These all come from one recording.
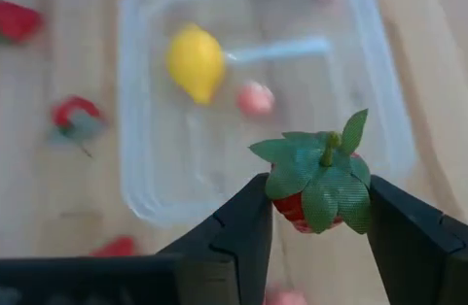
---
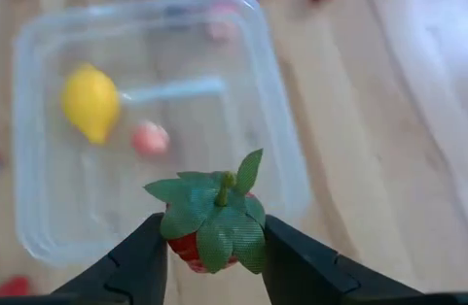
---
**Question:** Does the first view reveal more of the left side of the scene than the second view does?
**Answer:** Yes.

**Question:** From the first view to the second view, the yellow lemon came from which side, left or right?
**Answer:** Right.

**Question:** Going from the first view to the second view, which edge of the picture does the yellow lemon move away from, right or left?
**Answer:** Right.

